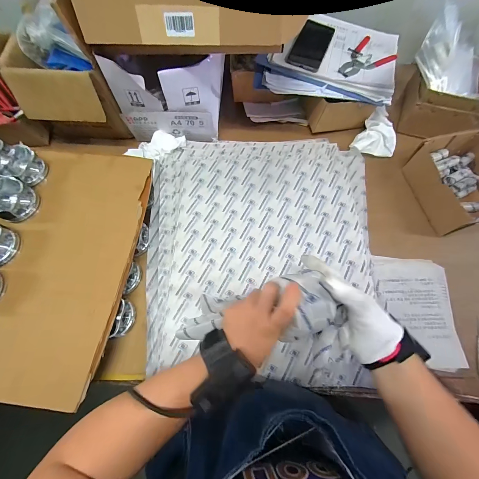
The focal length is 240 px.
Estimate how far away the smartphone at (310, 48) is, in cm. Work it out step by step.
Edges: (320, 23), (299, 67)
Physical span parallel to the image plane ≈ 11.9 cm
Span in pixels = √((320 − 299)² + (67 − 23)²) = 49 px
Depth = focal length × physical span ÷ span in pixels = 240 × 11.9 ÷ 49 = 58.3 cm
